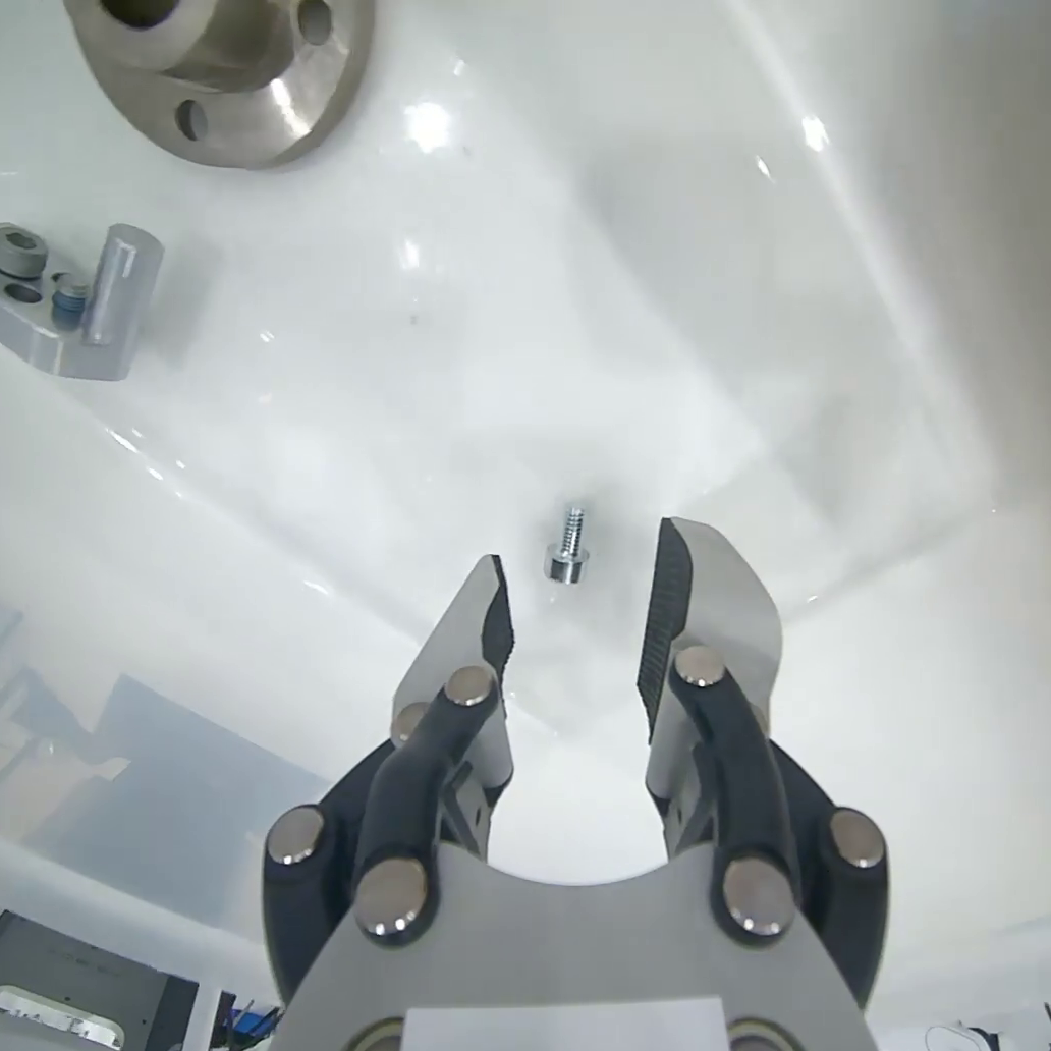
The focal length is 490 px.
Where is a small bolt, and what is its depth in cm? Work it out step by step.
Location: (569, 555)
Endpoints: (557, 581), (584, 511)
Size in pixels = √((584 - 557)² + (581 - 511)²) = 75 px
True size ≈ 2.4 cm
Depth = focal length × true size / size in pixels = 490 × 2.4 / 75 = 15.7 cm
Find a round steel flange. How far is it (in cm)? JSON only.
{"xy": [227, 71], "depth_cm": 8.7}
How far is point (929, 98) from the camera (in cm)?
8.8
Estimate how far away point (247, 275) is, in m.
0.113
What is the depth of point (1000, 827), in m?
0.253
